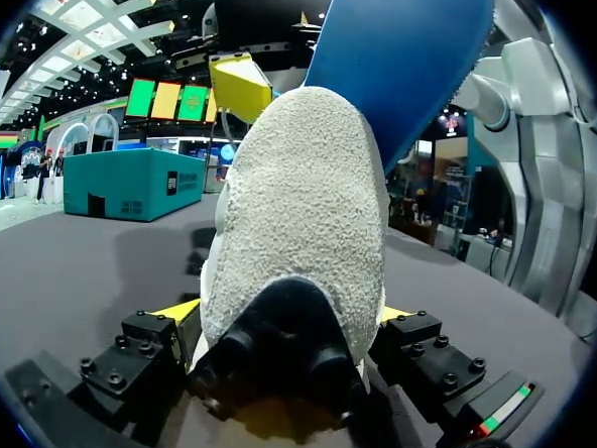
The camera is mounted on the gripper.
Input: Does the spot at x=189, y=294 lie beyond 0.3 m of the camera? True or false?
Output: false
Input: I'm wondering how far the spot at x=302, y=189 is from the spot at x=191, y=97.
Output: 6.51 m
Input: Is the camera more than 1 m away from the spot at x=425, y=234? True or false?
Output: true
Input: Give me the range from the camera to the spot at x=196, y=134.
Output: 4.99 m
